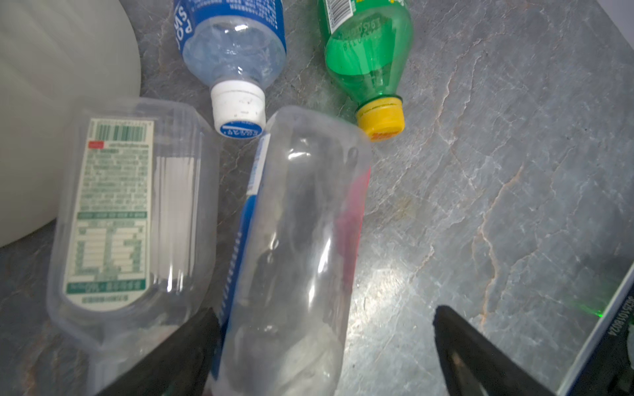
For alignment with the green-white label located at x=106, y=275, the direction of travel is left.
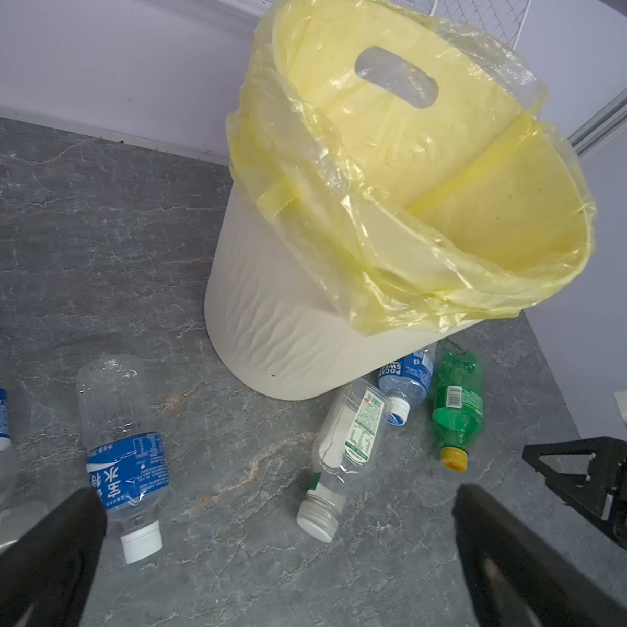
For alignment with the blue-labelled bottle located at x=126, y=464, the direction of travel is left.
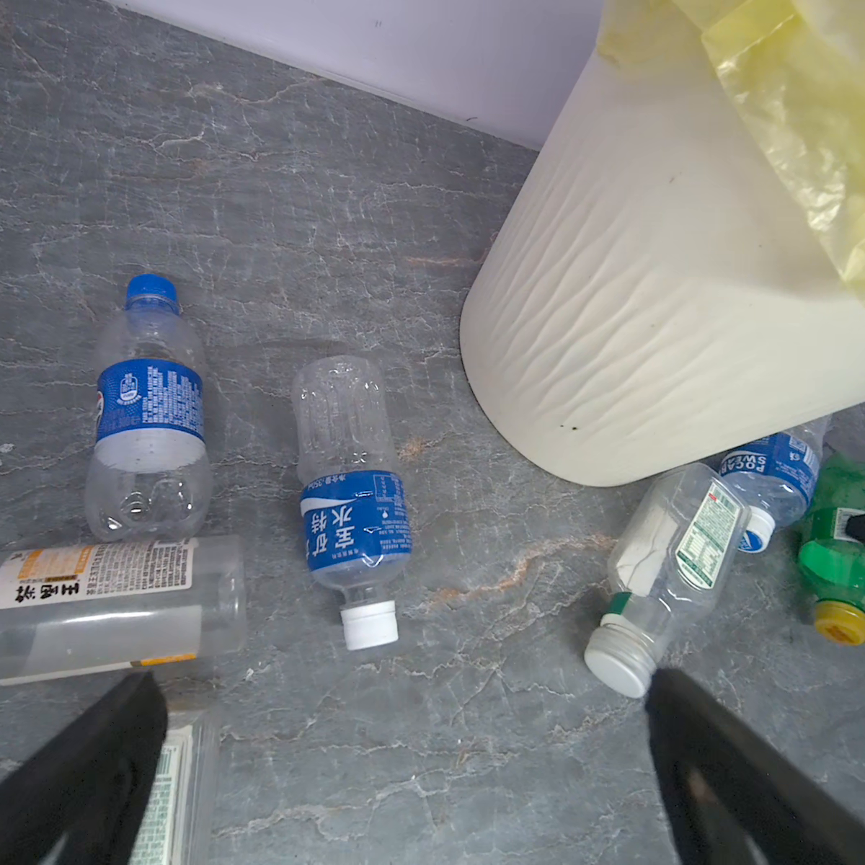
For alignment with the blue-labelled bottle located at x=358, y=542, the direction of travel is left.
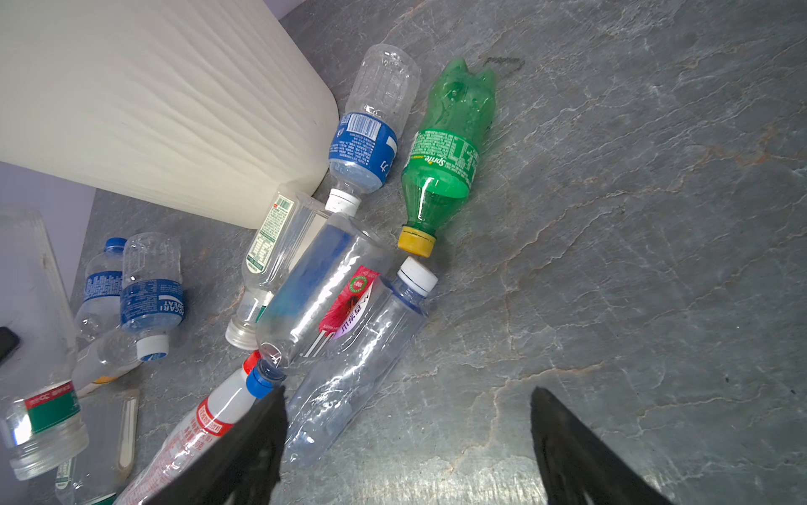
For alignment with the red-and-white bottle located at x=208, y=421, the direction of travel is left.
